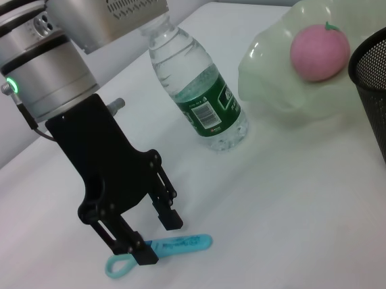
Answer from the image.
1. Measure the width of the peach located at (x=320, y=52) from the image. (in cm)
approx. 6.5 centimeters
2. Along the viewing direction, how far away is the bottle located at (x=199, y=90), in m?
approx. 0.424 meters
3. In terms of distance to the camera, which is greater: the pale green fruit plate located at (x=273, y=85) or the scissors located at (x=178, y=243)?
the pale green fruit plate
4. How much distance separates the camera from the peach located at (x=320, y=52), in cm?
approx. 44.2 centimeters
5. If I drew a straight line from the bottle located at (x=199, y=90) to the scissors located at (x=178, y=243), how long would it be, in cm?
approx. 15.4 centimeters
